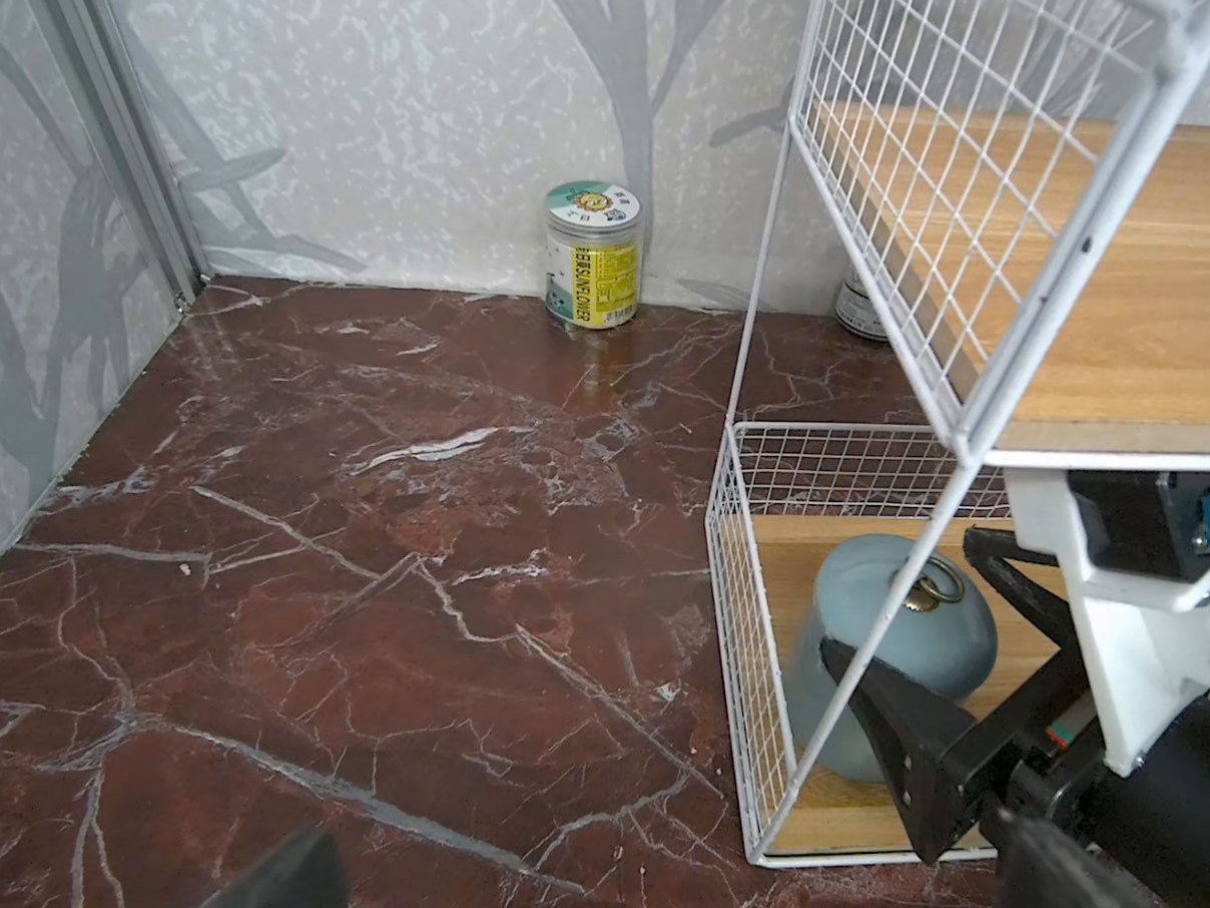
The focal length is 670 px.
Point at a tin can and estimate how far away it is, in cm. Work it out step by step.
Position in the image: (589, 209)
Endpoints: (546, 254), (639, 254)
Size in the image = 639 - 546 = 93 px
Physical size: about 7.5 cm
Depth = focal length * physical size / size in the image = 670 * 7.5 / 93 = 54.0 cm
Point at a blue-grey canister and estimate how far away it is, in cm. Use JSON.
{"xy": [937, 643], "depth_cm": 27.9}
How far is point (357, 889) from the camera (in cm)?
28.9
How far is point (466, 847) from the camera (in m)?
0.304
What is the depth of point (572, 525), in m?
0.434
